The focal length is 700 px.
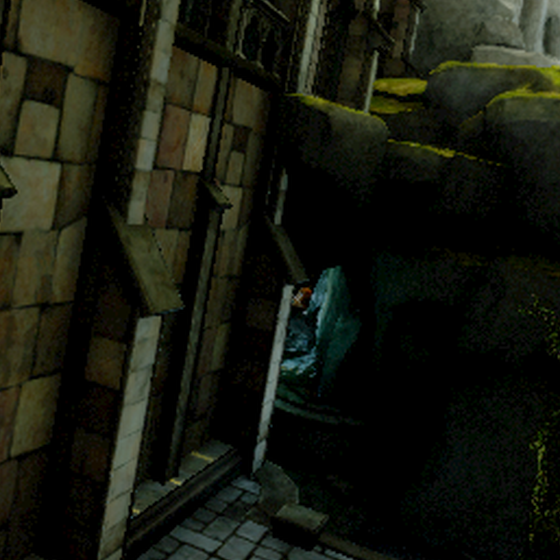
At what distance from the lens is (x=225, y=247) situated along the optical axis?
14.7 meters

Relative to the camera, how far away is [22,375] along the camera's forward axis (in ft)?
31.0

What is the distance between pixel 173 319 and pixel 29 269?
444 centimetres

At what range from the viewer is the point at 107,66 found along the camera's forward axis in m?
9.52

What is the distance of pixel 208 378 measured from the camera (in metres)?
15.4

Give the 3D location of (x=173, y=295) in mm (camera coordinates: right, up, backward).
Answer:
(-1612, -155, -10339)

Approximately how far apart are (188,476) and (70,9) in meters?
9.29

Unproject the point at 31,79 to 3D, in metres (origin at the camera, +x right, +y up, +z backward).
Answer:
(-3.08, 2.50, -8.19)

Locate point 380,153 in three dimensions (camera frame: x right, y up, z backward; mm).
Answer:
(2375, 3164, -16765)

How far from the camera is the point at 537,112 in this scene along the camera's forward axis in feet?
61.9

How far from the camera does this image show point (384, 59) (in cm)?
2890

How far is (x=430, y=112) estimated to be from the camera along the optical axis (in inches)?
849

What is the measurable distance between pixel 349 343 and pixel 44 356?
13.3 meters

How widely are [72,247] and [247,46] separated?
547 inches

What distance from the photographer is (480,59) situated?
2603cm

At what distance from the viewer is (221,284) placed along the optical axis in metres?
14.9
